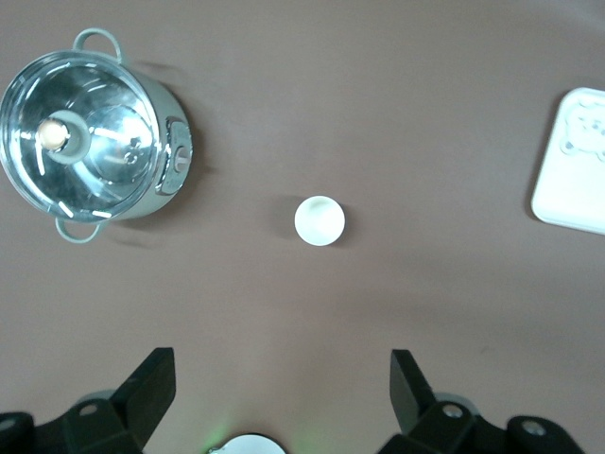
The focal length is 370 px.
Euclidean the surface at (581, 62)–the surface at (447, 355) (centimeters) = 54
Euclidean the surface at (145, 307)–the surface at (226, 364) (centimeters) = 19
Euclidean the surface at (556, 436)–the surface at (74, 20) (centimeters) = 82
